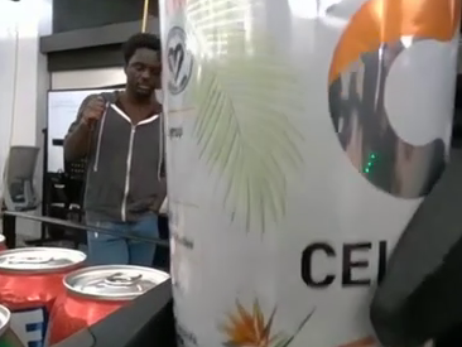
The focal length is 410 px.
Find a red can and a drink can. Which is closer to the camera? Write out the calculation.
Red can: pixel (18, 283), depth ≈ 21.9 cm
Drink can: pixel (311, 77), depth ≈ 6.1 cm
Compare the depths: 6.1 < 21.9
Answer: drink can
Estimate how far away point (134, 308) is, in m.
0.085
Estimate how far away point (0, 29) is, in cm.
368.3
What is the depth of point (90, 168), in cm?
177.6
